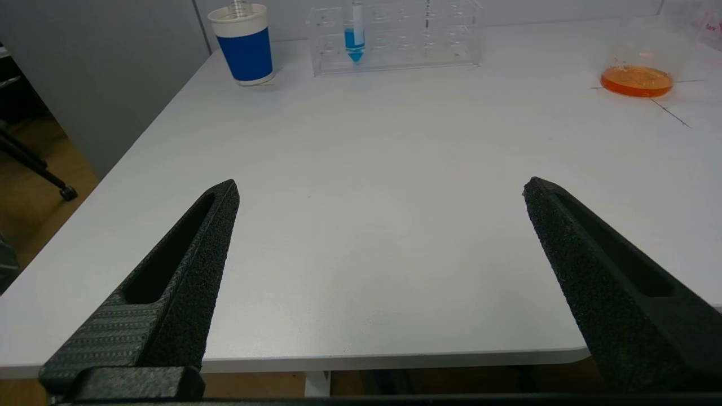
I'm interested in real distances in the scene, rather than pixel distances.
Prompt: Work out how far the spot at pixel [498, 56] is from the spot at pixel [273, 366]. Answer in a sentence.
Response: The real-world distance between the spot at pixel [498, 56] and the spot at pixel [273, 366] is approximately 0.508 m.

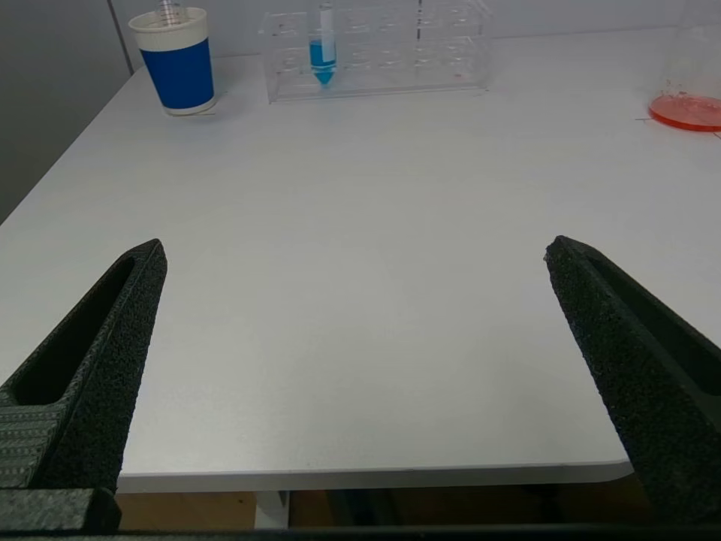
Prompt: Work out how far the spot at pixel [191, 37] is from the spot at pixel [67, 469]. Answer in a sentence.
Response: The real-world distance between the spot at pixel [191, 37] and the spot at pixel [67, 469] is approximately 0.479 m.

